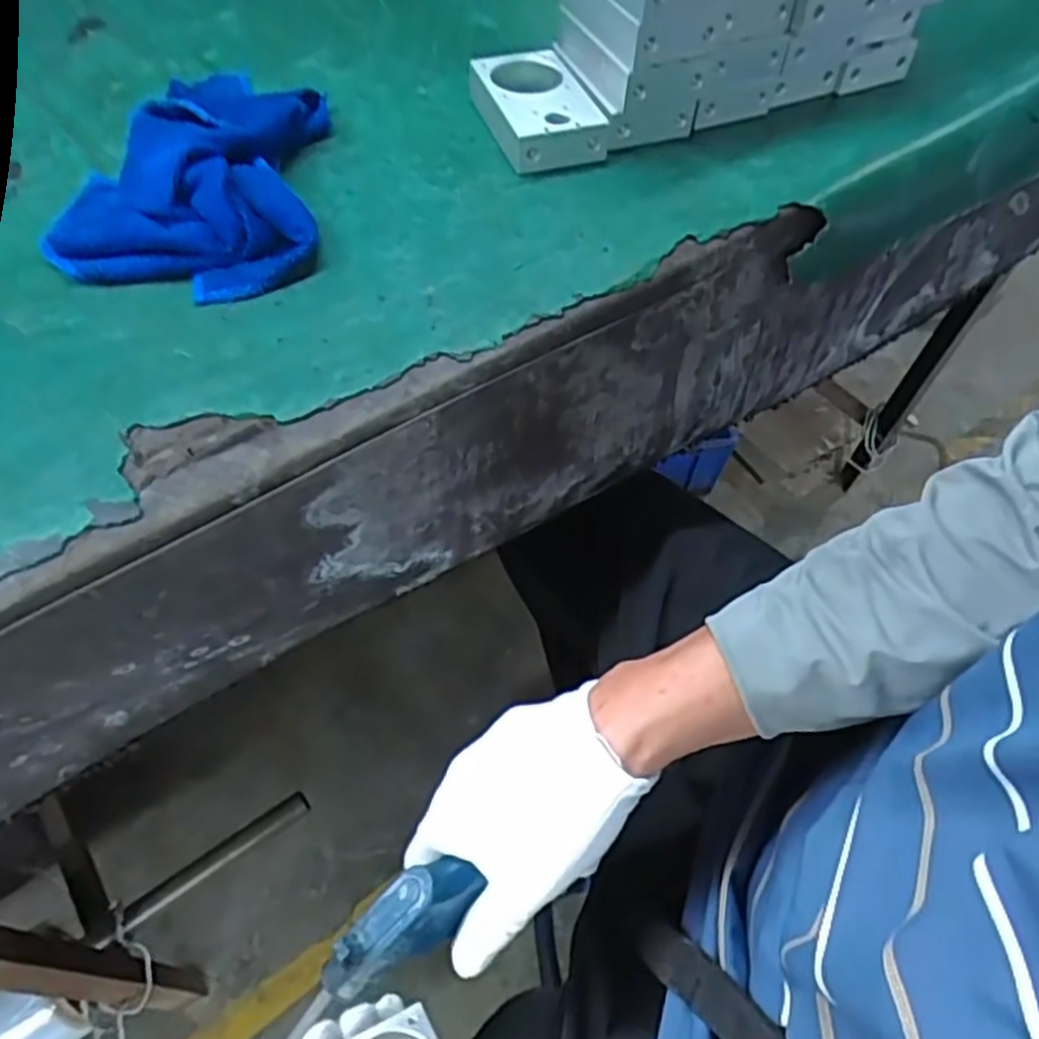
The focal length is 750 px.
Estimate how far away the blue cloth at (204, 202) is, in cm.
44.0
